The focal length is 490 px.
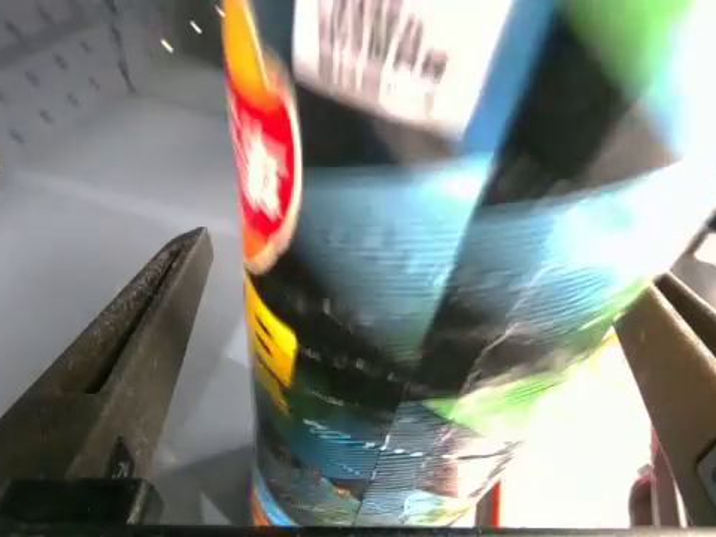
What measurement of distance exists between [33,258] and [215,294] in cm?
8.6

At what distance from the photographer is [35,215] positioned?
24.9cm

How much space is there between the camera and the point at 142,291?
9.7 cm

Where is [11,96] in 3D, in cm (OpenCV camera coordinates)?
(-19.3, -9.6, 27.1)

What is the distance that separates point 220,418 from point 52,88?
241 mm

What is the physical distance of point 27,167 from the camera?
27.4cm

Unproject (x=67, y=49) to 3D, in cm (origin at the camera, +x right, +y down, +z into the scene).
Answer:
(-18.0, -13.6, 30.3)

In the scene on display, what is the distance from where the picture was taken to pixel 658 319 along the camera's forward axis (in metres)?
0.095

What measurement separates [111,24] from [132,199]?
0.150 m

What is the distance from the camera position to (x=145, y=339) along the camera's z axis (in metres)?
0.086

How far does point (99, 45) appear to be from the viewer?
32.8 cm

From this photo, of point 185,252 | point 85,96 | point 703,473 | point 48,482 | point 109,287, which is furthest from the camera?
point 85,96

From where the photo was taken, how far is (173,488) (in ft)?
0.545

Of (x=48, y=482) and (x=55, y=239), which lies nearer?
(x=48, y=482)

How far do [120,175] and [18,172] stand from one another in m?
0.052

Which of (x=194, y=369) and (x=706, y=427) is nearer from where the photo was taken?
(x=706, y=427)

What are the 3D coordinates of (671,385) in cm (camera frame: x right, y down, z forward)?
(5.9, 2.2, 9.1)

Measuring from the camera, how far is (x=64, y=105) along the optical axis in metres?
0.308

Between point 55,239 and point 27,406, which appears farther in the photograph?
point 55,239

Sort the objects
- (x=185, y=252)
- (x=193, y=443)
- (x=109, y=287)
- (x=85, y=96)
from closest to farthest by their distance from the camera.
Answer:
1. (x=185, y=252)
2. (x=193, y=443)
3. (x=109, y=287)
4. (x=85, y=96)

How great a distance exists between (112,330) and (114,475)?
25mm

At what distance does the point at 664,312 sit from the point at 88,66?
14.11 inches

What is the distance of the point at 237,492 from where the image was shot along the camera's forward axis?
0.169m
